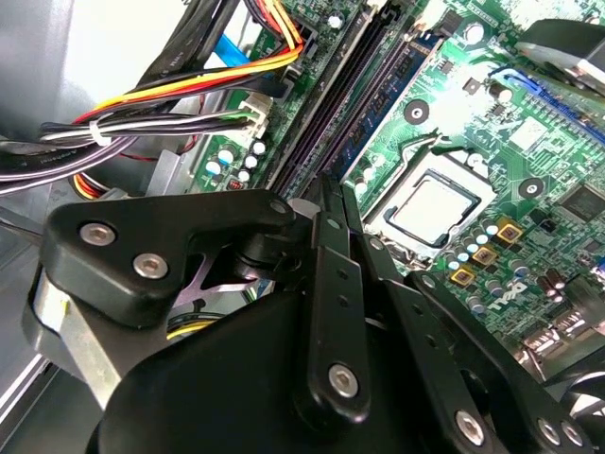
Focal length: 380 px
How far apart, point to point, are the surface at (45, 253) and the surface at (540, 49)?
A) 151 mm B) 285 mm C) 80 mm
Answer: A
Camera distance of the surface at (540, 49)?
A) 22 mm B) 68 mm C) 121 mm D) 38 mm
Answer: C
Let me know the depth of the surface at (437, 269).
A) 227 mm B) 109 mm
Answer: A
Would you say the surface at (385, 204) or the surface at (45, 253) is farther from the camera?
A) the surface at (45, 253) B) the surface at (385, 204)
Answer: B
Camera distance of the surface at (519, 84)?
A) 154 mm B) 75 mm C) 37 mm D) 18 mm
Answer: A
